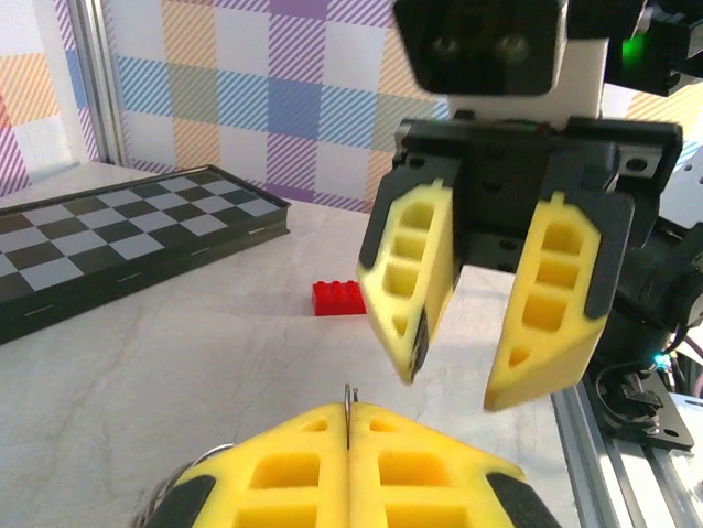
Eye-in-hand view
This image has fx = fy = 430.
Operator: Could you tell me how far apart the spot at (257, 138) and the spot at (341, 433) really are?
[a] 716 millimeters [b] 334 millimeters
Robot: [a]
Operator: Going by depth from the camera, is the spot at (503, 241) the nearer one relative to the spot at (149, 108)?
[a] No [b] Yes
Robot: [b]
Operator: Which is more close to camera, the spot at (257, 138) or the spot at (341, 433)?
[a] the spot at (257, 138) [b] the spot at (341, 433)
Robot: [b]
